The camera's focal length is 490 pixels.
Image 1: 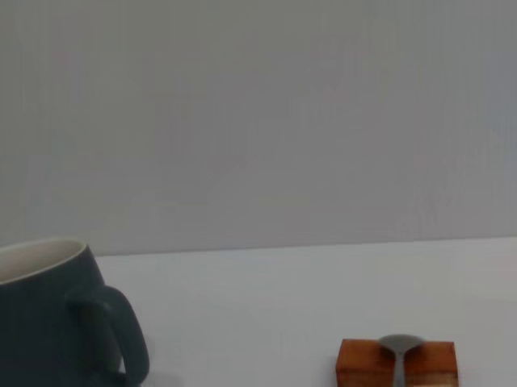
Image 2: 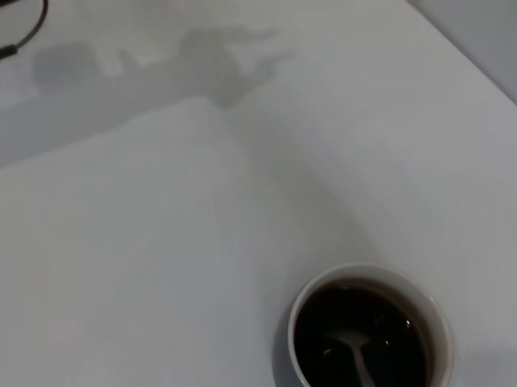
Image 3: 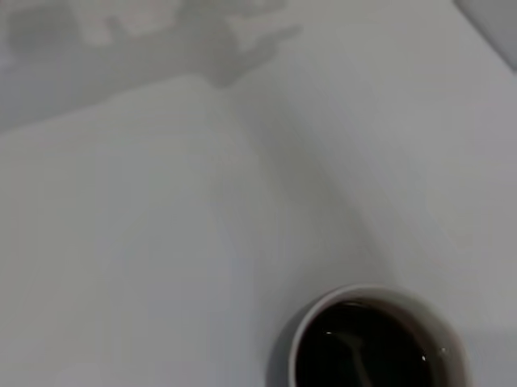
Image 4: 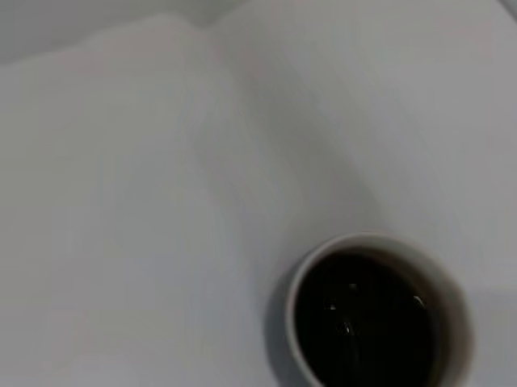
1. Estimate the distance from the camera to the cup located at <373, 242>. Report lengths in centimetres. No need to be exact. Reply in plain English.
It's 23 cm away.
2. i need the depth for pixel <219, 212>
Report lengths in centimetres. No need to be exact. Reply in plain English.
I'd estimate 30 cm.
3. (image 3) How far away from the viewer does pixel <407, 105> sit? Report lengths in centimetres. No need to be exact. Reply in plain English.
I'd estimate 37 cm.
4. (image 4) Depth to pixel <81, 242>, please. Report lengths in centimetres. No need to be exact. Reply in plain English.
Close to 29 cm.
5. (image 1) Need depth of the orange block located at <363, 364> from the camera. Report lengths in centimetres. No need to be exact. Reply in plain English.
26 cm.
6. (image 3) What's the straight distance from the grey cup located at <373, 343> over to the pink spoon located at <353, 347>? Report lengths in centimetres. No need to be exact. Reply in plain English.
1 cm or so.
